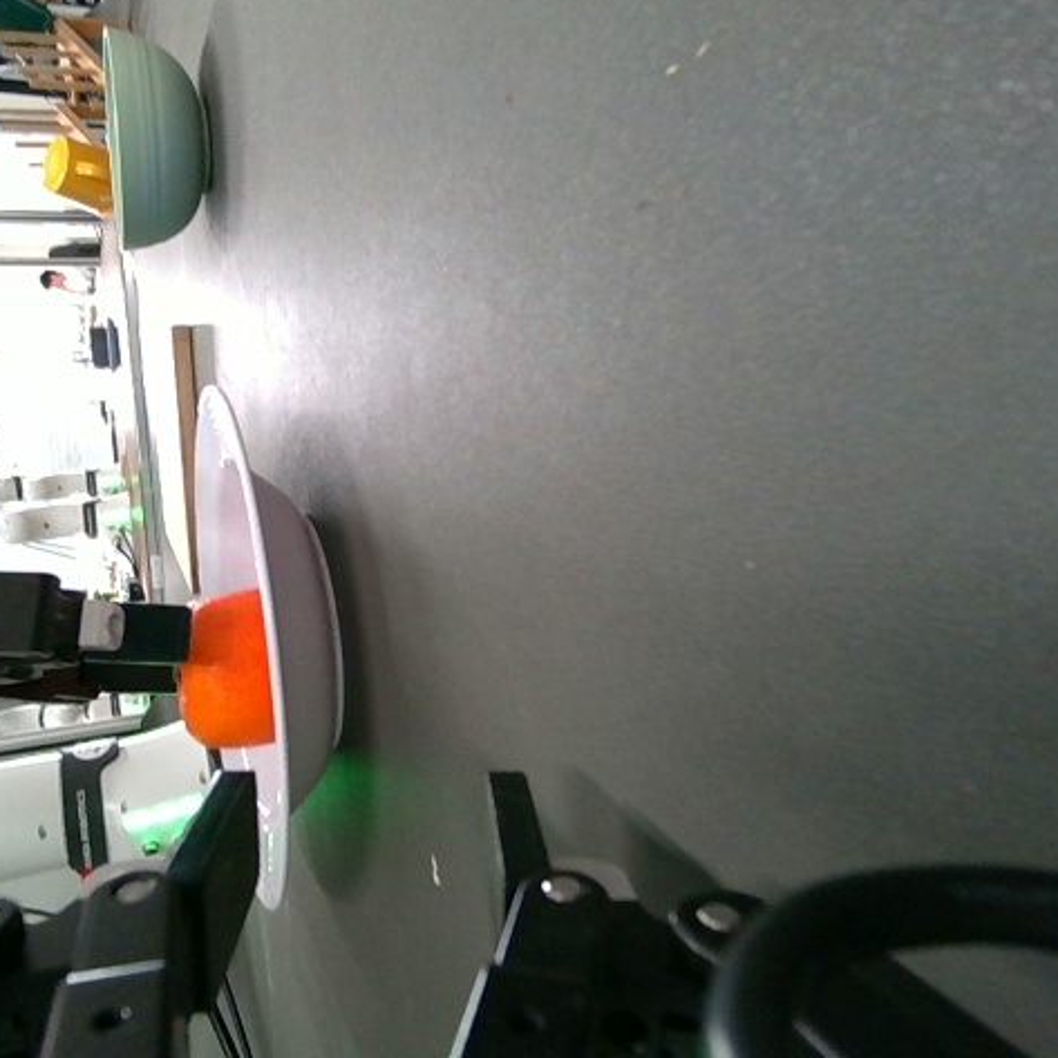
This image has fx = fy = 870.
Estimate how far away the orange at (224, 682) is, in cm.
34.9
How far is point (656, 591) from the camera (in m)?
0.141
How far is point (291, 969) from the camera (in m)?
0.533
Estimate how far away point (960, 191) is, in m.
0.088
